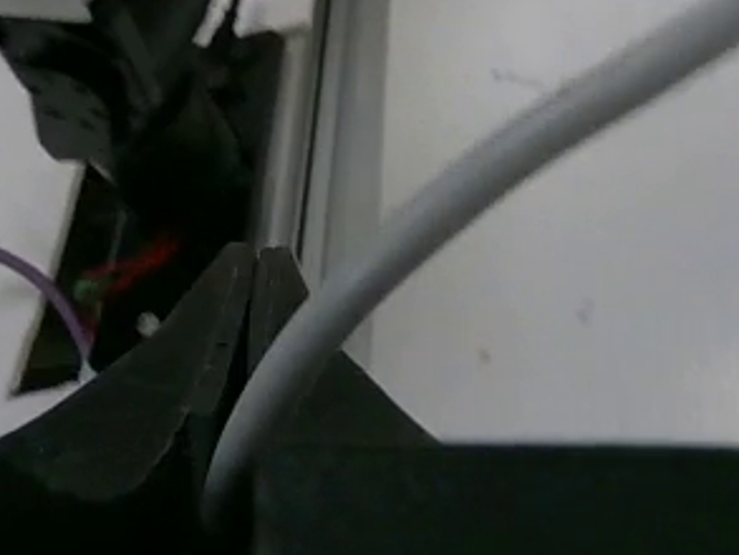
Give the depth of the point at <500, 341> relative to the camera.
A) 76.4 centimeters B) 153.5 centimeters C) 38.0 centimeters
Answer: C)
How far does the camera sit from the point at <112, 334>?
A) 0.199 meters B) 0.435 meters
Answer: B)
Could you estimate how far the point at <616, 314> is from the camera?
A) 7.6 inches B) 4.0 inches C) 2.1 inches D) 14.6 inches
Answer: D)
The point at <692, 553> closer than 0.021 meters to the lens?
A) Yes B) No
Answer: B)
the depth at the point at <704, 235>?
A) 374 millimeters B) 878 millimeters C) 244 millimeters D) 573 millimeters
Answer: A)
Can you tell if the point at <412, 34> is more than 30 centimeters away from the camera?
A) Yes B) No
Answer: A)
